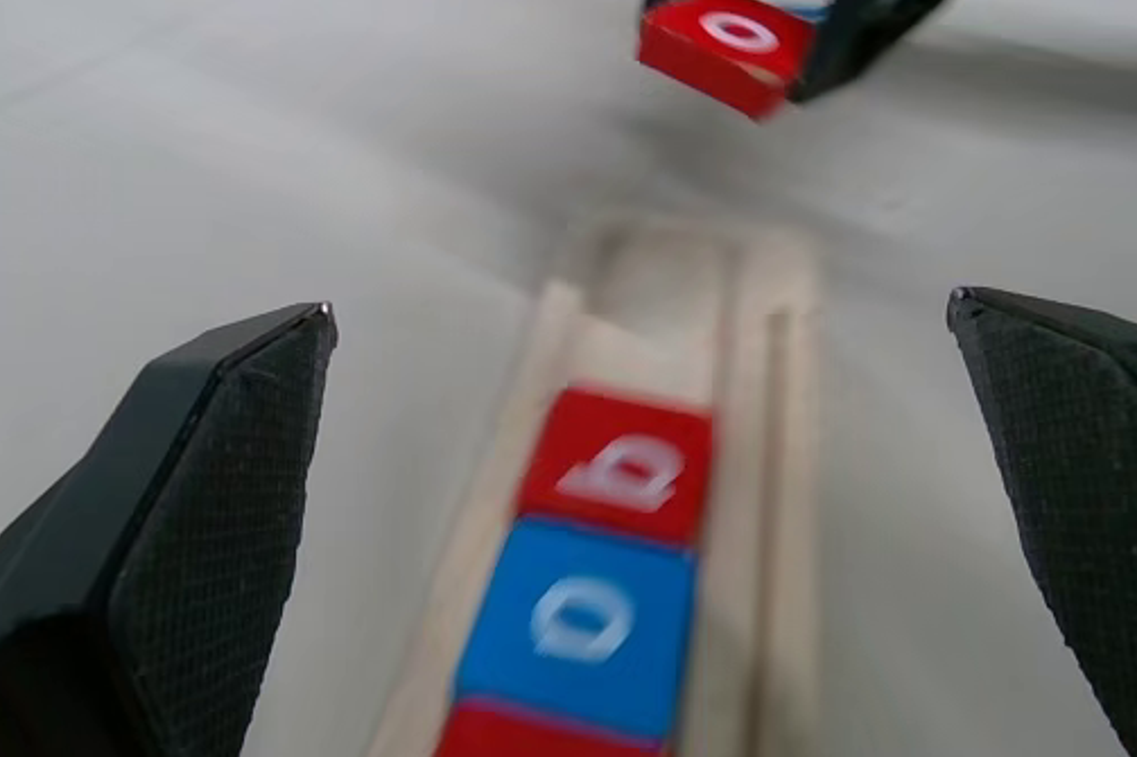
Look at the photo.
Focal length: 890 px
<question>Jaw opening for the blue block near (584, 618)? Tell me briefly.</question>
<answer>About 1.2 inches, judging by the image.</answer>
<question>The blue block near (584, 618) — depth? Tell me briefly.</question>
<answer>5.3 inches, roughly.</answer>
